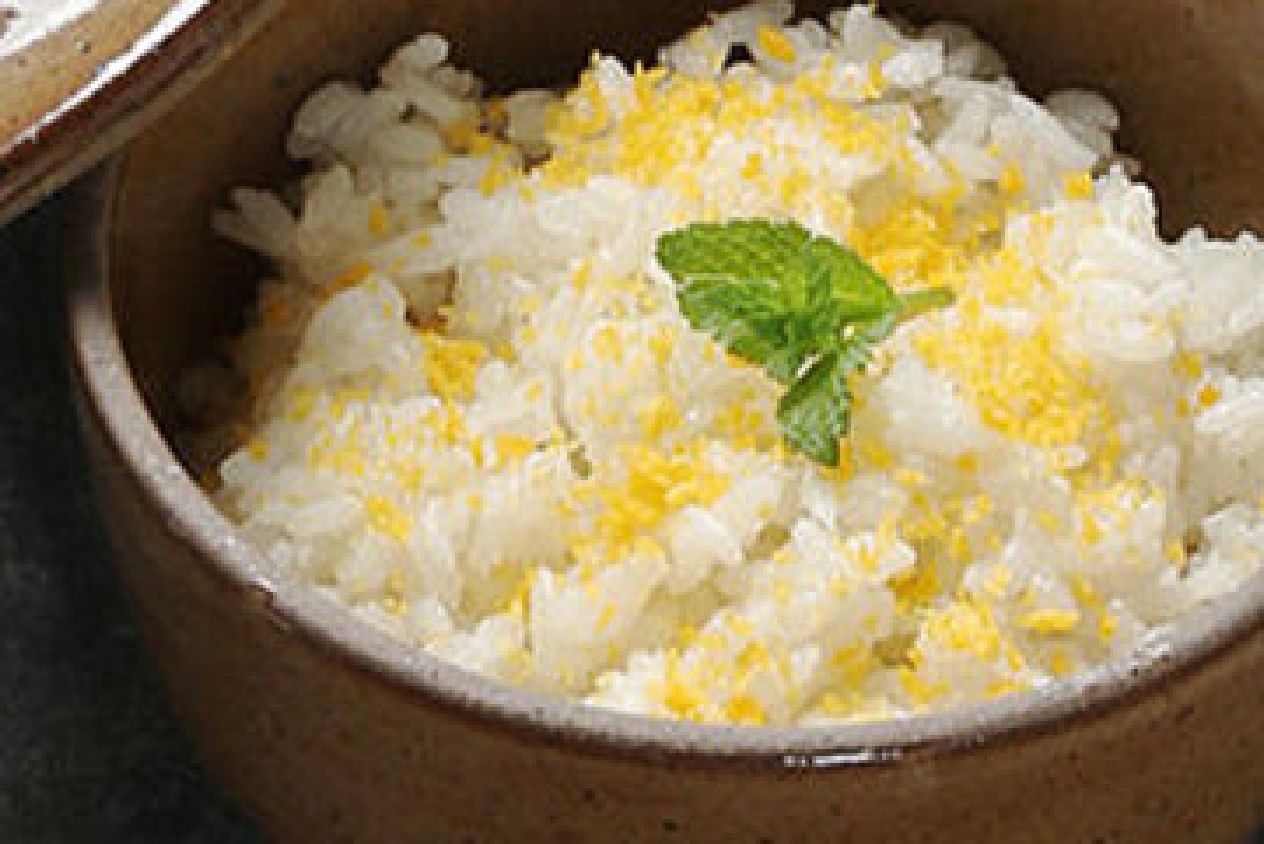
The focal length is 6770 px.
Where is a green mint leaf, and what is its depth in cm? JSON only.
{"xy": [789, 313], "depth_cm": 73.0}
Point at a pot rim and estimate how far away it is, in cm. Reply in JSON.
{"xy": [968, 719], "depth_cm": 68.7}
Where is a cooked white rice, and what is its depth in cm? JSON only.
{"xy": [663, 453], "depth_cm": 72.9}
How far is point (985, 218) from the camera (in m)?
0.769
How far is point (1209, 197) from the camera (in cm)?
78.5
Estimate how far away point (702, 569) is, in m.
0.717
